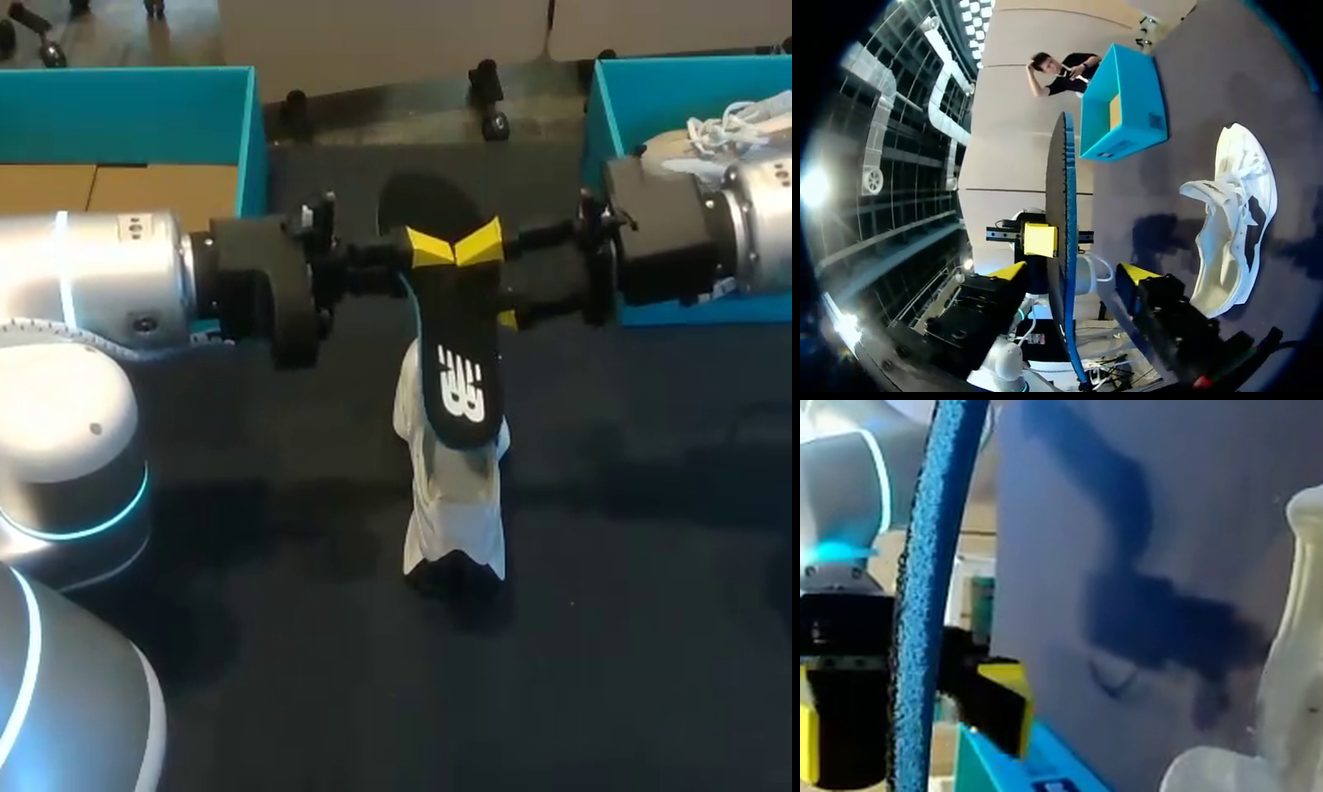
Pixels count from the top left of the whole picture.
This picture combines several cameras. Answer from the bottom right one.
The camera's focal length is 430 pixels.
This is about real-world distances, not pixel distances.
Please determine how far apart the spot at pixel column 1001, row 487 and the spot at pixel column 1087, row 565 are.
Answer: around 18 inches
Tell me the distance from the camera to the spot at pixel column 987, row 508.
Answer: around 88 inches
Quick one: depth of the spot at pixel column 1001, row 487?
Answer: around 38 inches
distance the spot at pixel column 941, row 524 and the spot at pixel column 827, row 438
Answer: around 13 inches
